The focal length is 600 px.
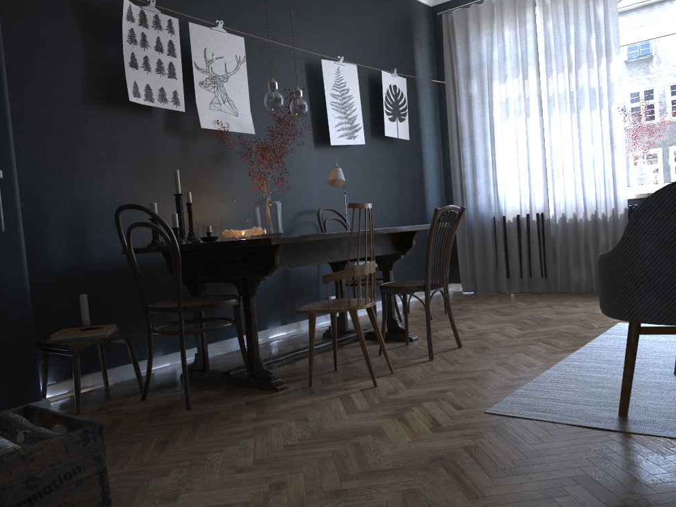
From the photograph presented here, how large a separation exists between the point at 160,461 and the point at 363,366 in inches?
54.5

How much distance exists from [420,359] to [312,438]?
4.11 ft

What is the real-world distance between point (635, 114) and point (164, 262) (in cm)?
426

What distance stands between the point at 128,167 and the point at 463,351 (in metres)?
2.16

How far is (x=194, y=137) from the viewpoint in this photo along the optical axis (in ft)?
12.5

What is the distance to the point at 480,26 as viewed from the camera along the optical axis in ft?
19.0

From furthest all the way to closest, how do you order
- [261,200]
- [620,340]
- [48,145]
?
[261,200]
[620,340]
[48,145]

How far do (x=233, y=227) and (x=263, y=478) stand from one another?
242 centimetres

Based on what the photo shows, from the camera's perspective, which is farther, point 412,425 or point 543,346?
point 543,346

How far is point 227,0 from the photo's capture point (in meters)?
4.07

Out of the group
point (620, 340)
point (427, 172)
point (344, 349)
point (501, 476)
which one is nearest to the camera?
point (501, 476)

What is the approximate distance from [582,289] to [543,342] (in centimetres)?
214

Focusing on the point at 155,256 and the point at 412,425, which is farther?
the point at 155,256

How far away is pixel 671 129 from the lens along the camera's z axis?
5.19 metres

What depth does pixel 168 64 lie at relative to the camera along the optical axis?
11.7 feet

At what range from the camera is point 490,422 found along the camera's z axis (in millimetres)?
2158

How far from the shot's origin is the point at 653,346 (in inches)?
122

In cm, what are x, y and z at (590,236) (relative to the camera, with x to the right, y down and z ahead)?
(219, -14, 525)

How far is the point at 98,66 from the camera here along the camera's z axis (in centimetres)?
331

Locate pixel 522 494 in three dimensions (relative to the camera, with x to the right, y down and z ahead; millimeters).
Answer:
(486, 634, 1577)

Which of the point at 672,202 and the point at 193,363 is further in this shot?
the point at 193,363

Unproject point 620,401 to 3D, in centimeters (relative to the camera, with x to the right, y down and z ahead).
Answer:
(99, 52, 211)

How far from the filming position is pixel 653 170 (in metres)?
5.30
